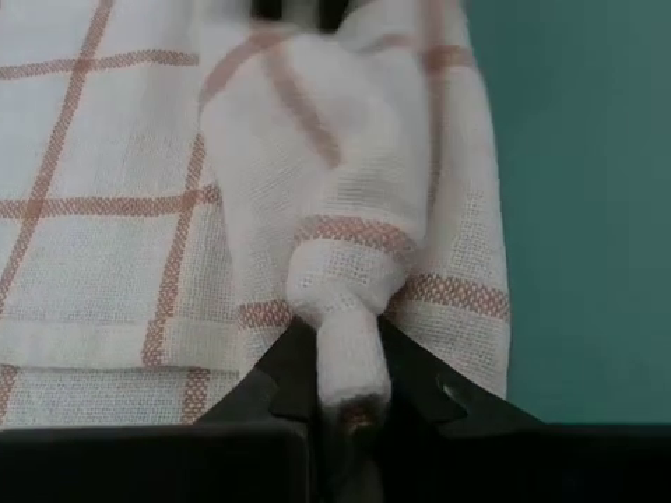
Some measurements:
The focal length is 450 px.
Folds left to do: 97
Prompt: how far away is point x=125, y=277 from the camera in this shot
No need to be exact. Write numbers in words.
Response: Fourteen centimetres

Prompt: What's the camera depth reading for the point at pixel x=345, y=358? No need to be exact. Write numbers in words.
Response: Eight centimetres

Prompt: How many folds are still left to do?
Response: 97 folds.

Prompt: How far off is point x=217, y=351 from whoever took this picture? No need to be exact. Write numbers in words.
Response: Thirteen centimetres

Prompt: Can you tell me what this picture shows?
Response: It shows a checked cloth bunched up and pinched between dark gripper fingers, seen up close.

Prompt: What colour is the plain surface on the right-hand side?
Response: It is teal green.

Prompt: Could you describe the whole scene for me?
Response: A whitish woven fabric with a grid of reddish-brown lines fills much of the view, with part of it gathered up between the black jaws of a gripper at the bottom. More of the checked fabric lies flat on the left. A plain teal surface is visible on the right.

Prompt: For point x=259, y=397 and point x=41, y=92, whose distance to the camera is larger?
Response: Point x=41, y=92

